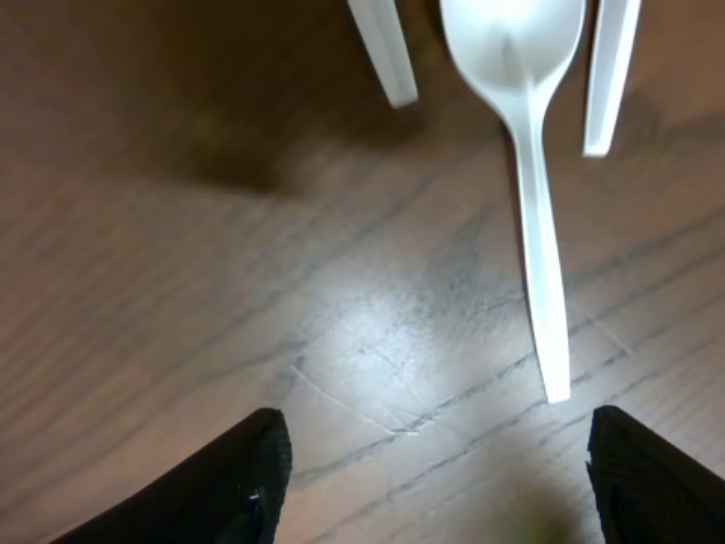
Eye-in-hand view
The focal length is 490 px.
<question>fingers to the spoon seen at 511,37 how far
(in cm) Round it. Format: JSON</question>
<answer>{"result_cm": 11}</answer>
